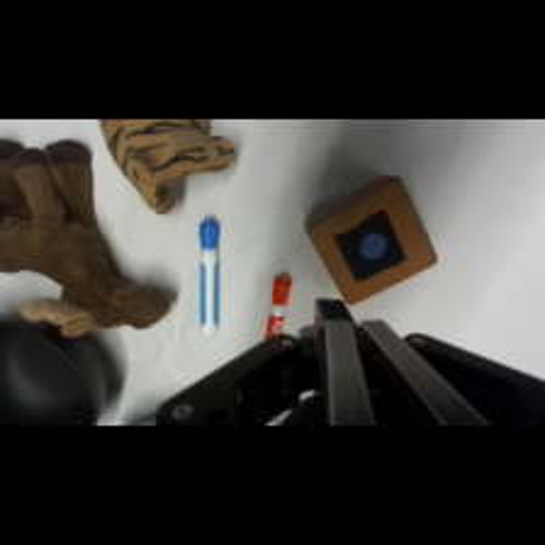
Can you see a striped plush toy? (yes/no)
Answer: yes
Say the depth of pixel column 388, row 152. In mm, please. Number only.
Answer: 268
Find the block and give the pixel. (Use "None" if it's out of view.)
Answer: column 371, row 242
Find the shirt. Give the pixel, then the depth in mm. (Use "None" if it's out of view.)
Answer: None
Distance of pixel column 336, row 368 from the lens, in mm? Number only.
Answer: 88
